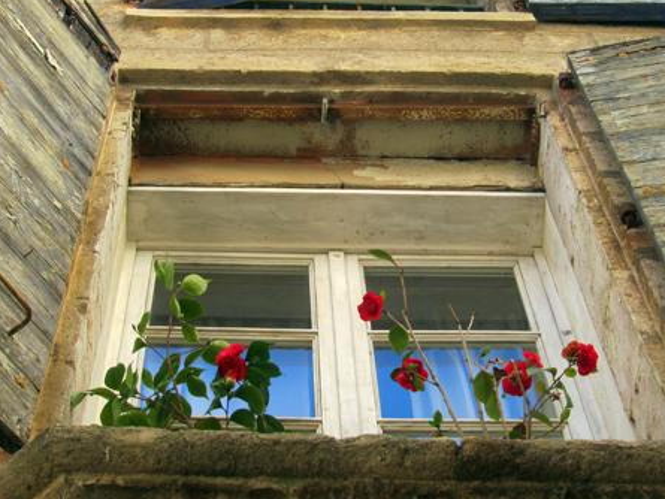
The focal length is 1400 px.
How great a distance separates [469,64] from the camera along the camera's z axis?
5.79 meters

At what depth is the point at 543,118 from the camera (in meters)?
5.33

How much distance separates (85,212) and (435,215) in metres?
1.33

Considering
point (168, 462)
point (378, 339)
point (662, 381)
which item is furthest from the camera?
point (378, 339)

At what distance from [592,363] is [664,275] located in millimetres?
572

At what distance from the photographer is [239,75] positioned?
5.52m

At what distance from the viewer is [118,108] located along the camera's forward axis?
5303 mm

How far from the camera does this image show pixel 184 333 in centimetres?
364

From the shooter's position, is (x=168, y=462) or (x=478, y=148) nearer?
(x=168, y=462)

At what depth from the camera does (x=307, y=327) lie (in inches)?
180

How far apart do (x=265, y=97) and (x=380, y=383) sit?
1.64 meters

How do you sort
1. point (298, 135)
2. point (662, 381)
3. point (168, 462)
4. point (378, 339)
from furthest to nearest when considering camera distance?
point (298, 135) > point (378, 339) > point (662, 381) > point (168, 462)

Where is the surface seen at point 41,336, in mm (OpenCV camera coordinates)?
(-692, 208, 3342)

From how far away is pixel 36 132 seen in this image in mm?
4078

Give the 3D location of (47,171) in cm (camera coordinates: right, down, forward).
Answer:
(-81, -22, 398)

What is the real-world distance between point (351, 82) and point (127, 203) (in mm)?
1087

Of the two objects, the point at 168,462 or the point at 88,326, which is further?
the point at 88,326

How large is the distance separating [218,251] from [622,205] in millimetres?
1494

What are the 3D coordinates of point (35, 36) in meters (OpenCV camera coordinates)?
(-0.96, -0.69, 4.57)

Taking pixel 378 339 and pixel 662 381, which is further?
pixel 378 339

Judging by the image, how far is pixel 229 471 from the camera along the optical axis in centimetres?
294

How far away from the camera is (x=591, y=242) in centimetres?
443

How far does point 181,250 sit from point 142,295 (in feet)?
1.34
